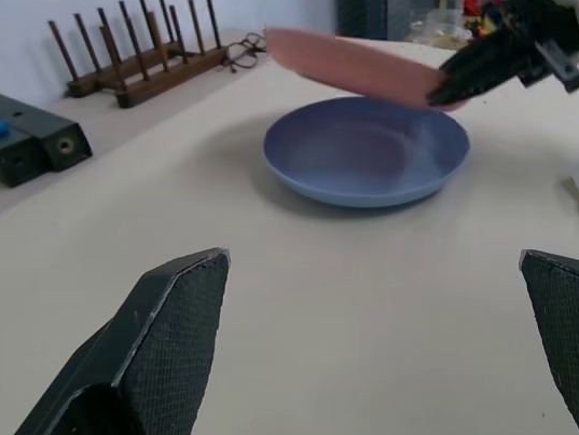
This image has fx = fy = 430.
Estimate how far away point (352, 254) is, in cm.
29.5
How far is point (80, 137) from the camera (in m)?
0.418
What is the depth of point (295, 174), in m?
0.365
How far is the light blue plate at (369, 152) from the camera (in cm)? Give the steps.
True size: about 17.2 cm
Edges: (264, 147), (465, 157)
Size in the image = sqrt((465 - 264)^2 + (157 - 147)^2) = 201 px
Distance from the camera = focal length * true size / size in the image = 430 * 17.2 / 201 = 36.8 cm
